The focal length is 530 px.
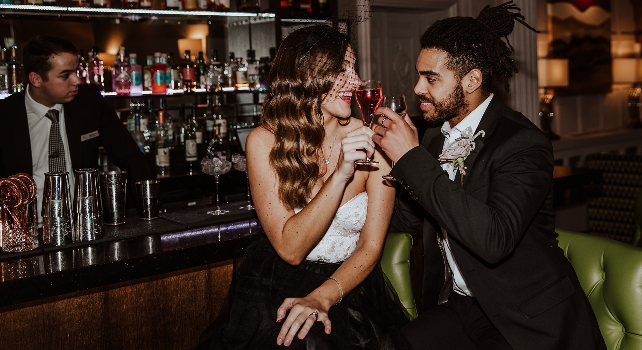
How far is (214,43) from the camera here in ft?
14.3

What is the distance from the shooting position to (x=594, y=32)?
6.46m

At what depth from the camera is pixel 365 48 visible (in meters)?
4.55

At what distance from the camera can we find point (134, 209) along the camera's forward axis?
9.52ft

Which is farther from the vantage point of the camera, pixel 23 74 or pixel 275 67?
pixel 23 74

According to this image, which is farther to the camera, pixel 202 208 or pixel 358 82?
pixel 202 208

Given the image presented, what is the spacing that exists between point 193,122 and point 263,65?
0.71 m

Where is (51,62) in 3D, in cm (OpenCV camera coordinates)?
(-154, -64, 306)

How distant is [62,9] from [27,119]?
743mm

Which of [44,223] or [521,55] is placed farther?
[521,55]

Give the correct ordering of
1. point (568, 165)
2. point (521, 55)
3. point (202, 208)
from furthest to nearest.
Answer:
point (568, 165), point (521, 55), point (202, 208)

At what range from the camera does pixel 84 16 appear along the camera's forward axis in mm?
3549

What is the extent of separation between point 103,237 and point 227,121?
2327 millimetres

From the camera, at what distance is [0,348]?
5.83 feet

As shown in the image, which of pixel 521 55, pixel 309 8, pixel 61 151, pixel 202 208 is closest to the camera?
pixel 202 208

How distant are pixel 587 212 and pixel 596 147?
4.47 feet

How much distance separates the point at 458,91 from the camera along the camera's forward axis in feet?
6.00

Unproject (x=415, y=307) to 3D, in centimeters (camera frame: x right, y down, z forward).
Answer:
(36, 50, 201)

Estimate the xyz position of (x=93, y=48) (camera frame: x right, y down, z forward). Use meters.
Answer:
(-1.56, -0.87, 3.66)

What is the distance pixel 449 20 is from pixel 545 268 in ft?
3.01

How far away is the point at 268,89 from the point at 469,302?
1.07m

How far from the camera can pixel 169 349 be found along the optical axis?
213 centimetres

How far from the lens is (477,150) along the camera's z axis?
1722 mm
